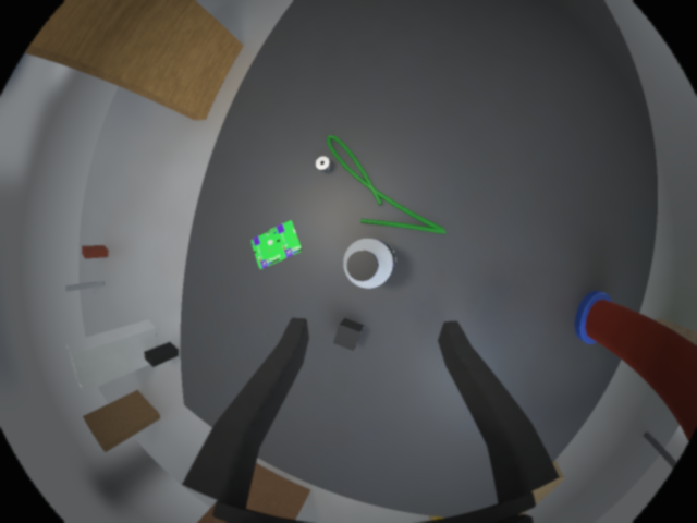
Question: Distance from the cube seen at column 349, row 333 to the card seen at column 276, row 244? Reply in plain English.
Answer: Straight line: 18.1 cm.

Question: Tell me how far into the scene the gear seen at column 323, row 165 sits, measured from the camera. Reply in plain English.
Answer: It's roughly 33.0 cm from the lens.

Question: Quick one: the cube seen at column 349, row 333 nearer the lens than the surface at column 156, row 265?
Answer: Yes

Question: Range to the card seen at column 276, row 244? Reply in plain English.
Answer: Looks like 37.5 cm.

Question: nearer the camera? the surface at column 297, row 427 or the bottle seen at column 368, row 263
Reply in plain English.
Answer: Should be the bottle seen at column 368, row 263.

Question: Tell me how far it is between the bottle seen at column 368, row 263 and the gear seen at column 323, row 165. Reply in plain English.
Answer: It comes to 18.3 cm.

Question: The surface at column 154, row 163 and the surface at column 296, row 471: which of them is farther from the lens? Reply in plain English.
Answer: The surface at column 154, row 163.

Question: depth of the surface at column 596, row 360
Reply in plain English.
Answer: Depth: 24.6 cm.

